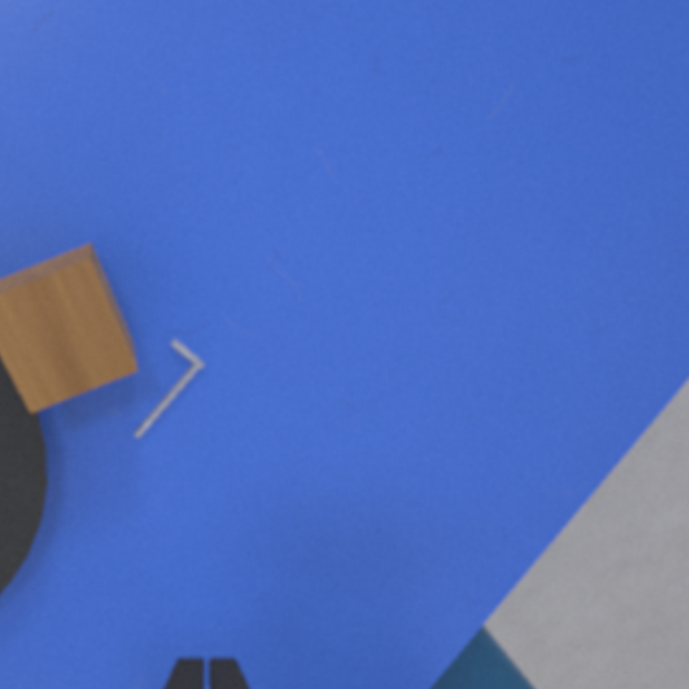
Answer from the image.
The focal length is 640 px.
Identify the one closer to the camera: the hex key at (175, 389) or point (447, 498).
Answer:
Looking at the hex key at (175, 389) and point (447, 498), what sits nearer the lens is the hex key at (175, 389).
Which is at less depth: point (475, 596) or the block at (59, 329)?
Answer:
Of the block at (59, 329) and point (475, 596), the one nearer the lens is the block at (59, 329).
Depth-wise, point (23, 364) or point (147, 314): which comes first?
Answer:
Weighing point (23, 364) against point (147, 314) for camera distance, the nearer is point (23, 364).
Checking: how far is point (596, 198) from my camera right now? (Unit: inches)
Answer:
In camera coordinates, point (596, 198) has a depth of 13.5 in.
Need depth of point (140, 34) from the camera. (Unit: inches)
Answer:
The distance between the lens and point (140, 34) is 10.0 in.
